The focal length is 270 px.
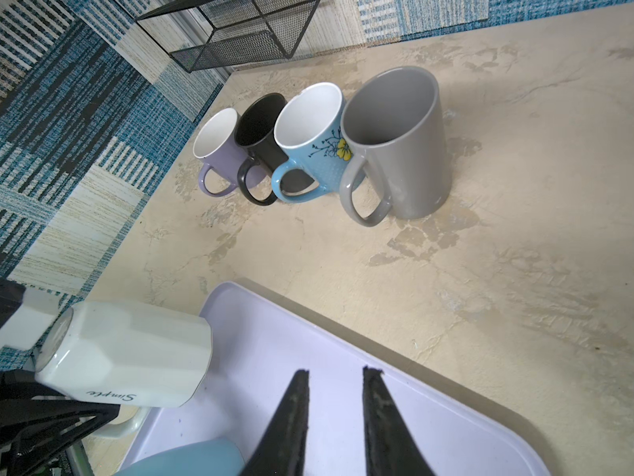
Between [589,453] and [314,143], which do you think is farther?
[314,143]

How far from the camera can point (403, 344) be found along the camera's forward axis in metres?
0.240

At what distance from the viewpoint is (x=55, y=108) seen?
0.546 m

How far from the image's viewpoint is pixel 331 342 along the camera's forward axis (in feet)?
0.893

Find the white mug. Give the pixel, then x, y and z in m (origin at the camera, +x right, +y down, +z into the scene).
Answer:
(125, 354), at (-0.157, 0.090, 0.235)

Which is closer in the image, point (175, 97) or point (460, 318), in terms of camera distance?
point (460, 318)

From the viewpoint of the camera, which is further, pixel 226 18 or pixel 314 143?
pixel 226 18

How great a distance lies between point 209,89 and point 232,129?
42.5 cm

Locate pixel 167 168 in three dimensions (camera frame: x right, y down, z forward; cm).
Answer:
(-37.6, -16.5, 70.9)

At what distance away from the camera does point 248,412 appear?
291 mm

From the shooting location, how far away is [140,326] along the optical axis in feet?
0.815

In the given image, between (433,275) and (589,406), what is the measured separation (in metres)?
0.130

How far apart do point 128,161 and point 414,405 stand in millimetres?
729

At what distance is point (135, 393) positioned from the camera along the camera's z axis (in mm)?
244

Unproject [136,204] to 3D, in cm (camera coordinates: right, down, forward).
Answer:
(-43.0, -7.7, 67.8)

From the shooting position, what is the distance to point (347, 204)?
229 mm

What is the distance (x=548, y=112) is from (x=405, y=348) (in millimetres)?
263

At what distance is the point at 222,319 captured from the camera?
363mm
